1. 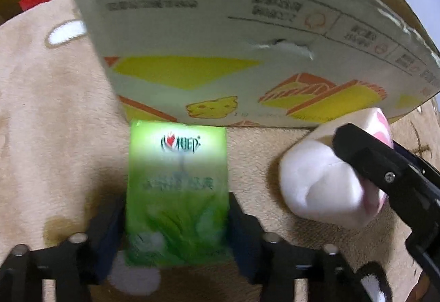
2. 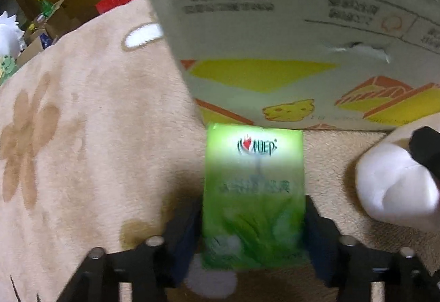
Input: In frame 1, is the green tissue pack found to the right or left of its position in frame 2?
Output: Left
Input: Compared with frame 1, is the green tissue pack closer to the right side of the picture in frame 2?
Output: Yes
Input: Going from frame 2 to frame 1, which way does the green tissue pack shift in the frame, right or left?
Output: Left
